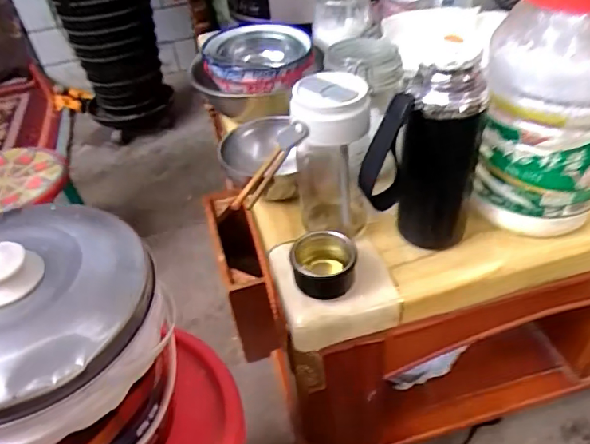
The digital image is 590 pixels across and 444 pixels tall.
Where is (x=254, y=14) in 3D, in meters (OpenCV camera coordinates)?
(-0.080, -0.409, 0.966)

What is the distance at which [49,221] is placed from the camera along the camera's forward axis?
17.60 inches

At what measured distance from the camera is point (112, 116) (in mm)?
1950

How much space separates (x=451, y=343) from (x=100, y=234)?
47.8cm

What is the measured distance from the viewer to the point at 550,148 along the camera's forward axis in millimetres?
486

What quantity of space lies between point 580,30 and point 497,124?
0.361 ft

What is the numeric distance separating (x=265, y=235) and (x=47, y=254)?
260mm

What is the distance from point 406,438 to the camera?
2.693 feet

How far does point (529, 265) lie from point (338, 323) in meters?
0.231

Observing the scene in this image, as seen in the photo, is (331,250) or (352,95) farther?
(331,250)

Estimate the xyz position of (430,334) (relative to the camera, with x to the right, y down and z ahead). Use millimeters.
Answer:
(181, 151, 652)

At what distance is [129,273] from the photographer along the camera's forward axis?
1.469 feet

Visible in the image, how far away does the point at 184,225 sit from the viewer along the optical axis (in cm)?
146.0

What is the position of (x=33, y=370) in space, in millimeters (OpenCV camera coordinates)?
(-179, 101, 335)

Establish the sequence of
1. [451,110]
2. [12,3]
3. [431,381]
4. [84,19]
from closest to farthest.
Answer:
[451,110], [431,381], [84,19], [12,3]

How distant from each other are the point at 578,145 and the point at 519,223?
122mm

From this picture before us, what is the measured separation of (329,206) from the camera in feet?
2.050

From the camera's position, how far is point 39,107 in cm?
222.5

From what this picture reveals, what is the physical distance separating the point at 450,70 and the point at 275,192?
0.901 feet

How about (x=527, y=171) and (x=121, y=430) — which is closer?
(x=121, y=430)

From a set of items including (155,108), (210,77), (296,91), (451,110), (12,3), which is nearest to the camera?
(451,110)

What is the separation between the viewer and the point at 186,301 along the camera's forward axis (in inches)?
48.05

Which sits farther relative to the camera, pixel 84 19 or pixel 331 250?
pixel 84 19
